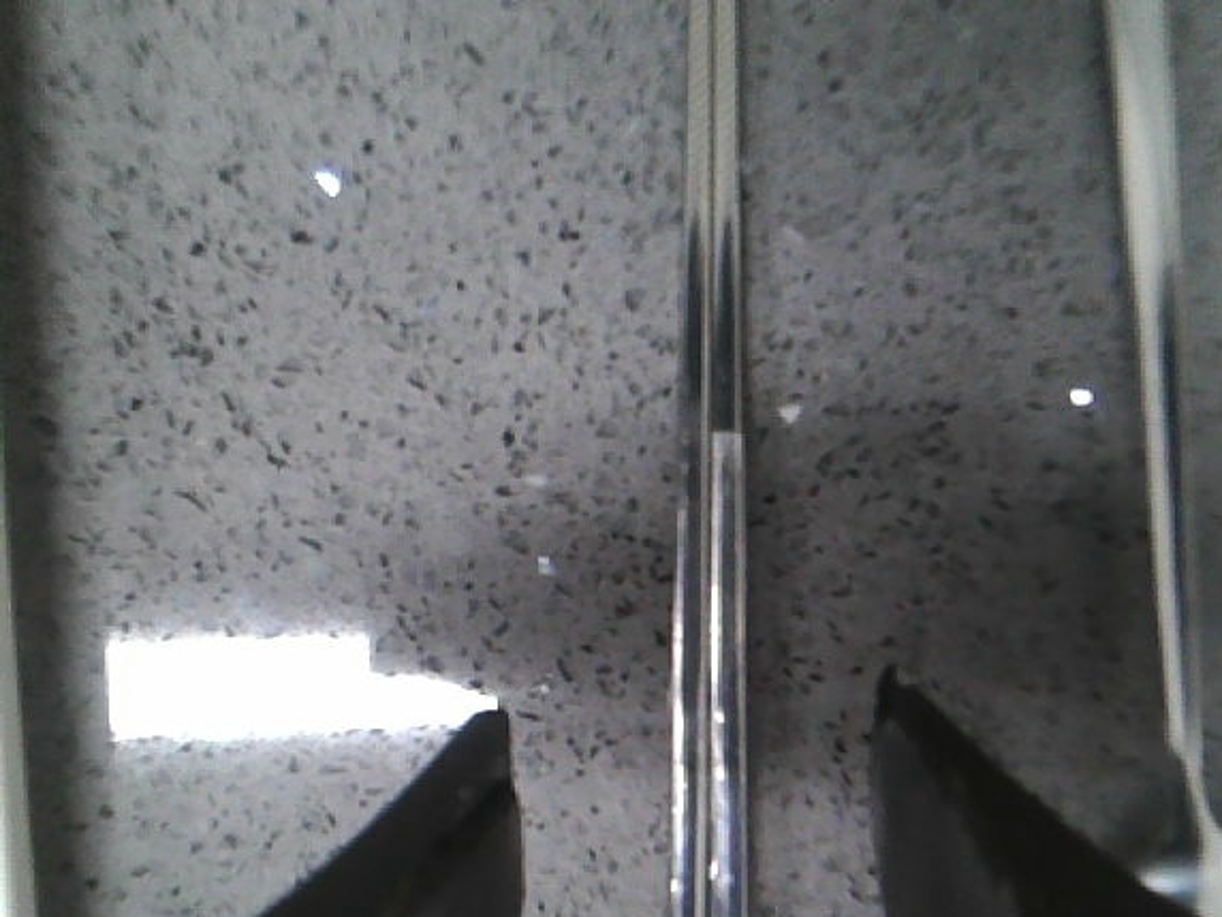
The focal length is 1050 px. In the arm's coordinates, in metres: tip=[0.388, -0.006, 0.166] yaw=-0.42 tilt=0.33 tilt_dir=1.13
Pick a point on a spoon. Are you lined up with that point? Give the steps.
Spoon: pixel (1203, 871)
Where the gripper would land: (697, 680)
Offset right in the image ≈ 0.080 m
Offset up in the image ≈ -0.033 m
Image right, in the arm's axes = (cos(yaw), sin(yaw)) = (cos(-0.42), sin(-0.42)) = (0.913, -0.408)
Image up, in the arm's axes = (-sin(yaw), cos(yaw)) = (0.408, 0.913)
Move = offset right · image right + offset up · image up = 0.080 · (0.913, -0.408) + (-0.033) · (0.408, 0.913) = (0.060, -0.063) m
New position = tip + move = (0.388, -0.006) + (0.060, -0.063) = (0.448, -0.069) m
Length of the move = √(0.060² + (-0.063)²) = 0.087 m
Lined up (within 0.02 m)? 0.087 ≥ 0.02, so no
